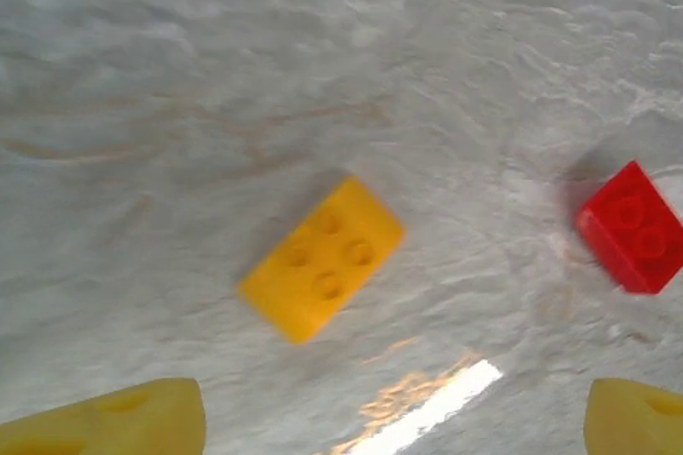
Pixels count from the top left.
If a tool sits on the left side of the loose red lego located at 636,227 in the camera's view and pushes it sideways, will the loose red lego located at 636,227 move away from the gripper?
yes
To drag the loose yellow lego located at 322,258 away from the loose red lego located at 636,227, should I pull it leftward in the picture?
yes
